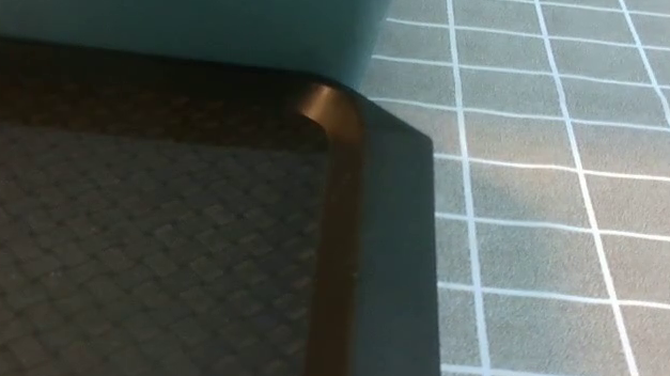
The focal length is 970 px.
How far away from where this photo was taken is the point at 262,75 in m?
0.41

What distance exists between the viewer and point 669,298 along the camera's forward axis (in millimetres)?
344

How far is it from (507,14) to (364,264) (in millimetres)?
262

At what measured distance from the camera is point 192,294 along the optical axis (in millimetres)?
319

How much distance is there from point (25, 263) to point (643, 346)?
0.684 ft

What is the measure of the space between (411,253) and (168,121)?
14.1 centimetres

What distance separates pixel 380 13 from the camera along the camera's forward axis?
0.40m

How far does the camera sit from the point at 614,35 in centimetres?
51.3

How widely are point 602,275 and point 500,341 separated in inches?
2.23

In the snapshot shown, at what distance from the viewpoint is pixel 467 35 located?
49.5cm

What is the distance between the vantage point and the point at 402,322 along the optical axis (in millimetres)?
279

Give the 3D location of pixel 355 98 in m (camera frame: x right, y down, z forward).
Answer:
(0.008, -0.037, 0.400)

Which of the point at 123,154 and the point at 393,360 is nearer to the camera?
the point at 393,360

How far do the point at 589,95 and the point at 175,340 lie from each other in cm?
24.8

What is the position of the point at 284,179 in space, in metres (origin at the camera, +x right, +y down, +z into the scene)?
(-0.019, -0.003, 0.374)

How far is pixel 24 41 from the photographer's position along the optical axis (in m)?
0.42

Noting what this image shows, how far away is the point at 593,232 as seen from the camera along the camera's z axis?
37.1 centimetres

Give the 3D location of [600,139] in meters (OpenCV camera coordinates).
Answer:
(0.117, -0.022, 0.426)

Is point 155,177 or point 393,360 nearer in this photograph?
point 393,360

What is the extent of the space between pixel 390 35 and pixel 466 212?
0.474 feet
